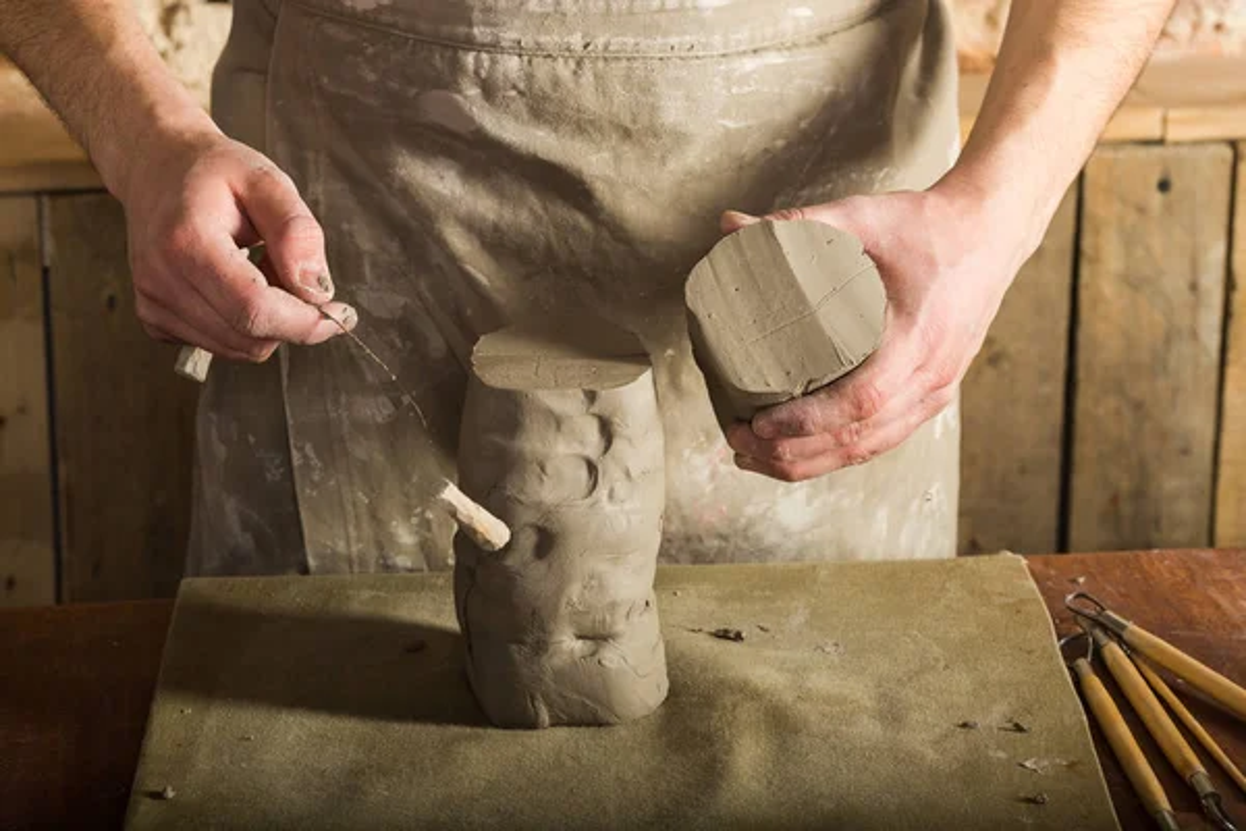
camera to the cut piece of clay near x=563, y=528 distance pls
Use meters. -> 1.19
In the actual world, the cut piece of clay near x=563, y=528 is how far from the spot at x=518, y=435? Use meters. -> 0.05
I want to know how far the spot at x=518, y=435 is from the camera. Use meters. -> 1.18
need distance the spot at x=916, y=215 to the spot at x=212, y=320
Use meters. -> 0.34
